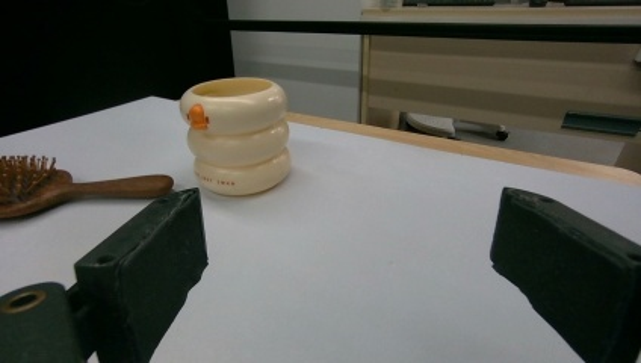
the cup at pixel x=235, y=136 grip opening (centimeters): 9.5
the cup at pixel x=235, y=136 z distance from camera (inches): 11.7
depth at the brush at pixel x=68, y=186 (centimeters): 32.0
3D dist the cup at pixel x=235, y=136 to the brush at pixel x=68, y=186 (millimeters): 177
